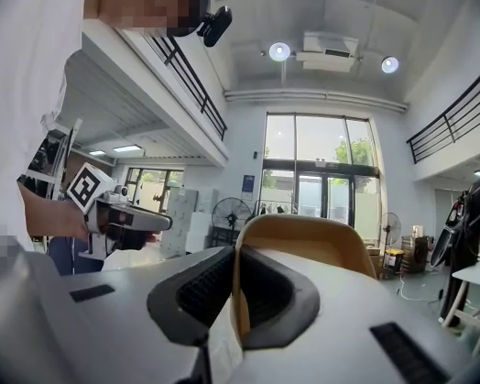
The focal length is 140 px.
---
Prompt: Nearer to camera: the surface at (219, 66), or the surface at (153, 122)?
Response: The surface at (153, 122)

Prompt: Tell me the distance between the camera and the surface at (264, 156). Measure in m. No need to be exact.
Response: 3.7 meters

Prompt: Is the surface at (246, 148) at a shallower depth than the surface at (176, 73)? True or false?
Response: False

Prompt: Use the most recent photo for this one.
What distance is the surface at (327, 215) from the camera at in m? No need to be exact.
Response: 3.2 meters

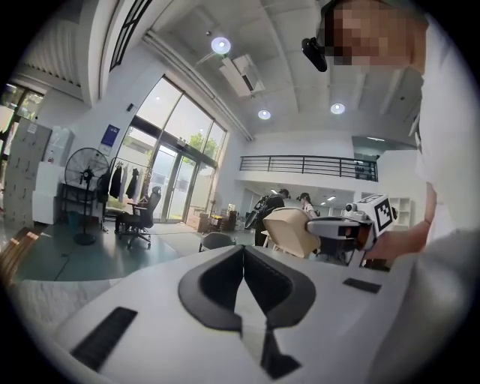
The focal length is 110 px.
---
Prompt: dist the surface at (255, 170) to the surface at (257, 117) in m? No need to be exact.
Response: 2.8 meters

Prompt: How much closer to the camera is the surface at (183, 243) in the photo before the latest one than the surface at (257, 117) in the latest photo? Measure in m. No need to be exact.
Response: 1.9 meters

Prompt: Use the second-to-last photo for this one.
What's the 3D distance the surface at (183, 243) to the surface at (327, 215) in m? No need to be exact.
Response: 3.7 meters

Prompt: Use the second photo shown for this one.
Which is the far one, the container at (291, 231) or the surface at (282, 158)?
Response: The surface at (282, 158)

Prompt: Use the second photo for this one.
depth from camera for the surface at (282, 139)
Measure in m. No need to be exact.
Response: 4.7 meters

